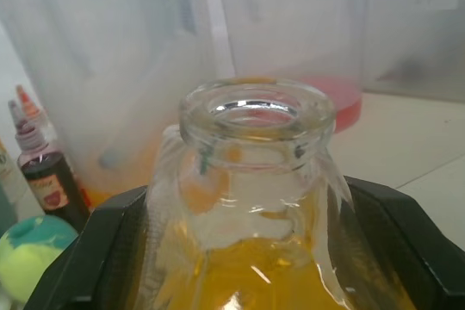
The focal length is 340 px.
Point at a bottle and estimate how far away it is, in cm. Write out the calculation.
Pixel: (43, 164)
Opposite edges: (25, 176), (64, 156)
Size in the image = √((64 − 25)² + (176 − 156)²) = 44 px
Physical size ≈ 3.7 cm
Distance = focal length × physical size / size in the image = 340 × 3.7 / 44 = 28.6 cm
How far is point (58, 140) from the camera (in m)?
0.30
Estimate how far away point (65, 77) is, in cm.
25.4
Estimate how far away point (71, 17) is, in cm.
22.8
